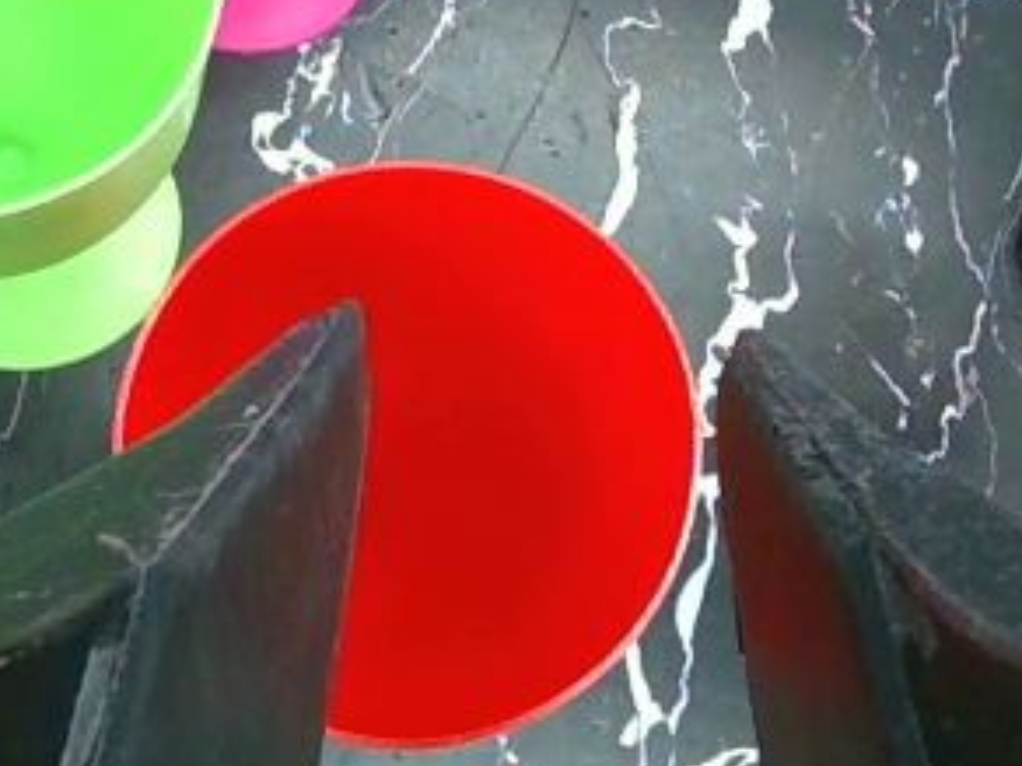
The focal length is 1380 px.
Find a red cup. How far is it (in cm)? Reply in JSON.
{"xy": [533, 421], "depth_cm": 23.4}
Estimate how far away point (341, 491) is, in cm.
13.2
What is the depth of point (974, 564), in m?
0.082
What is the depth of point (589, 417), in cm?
22.6
